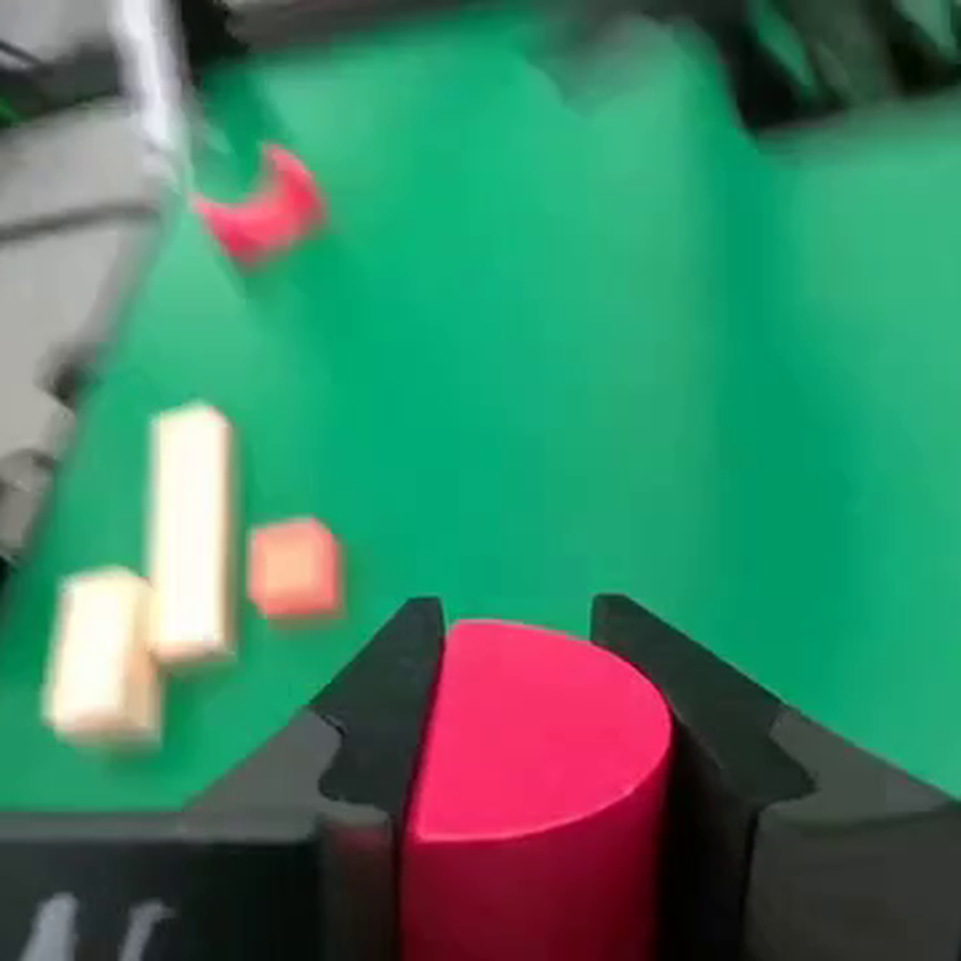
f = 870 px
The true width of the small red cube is 0.039 m.
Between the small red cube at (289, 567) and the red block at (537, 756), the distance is 0.283 m.
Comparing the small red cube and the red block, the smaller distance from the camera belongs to the red block.
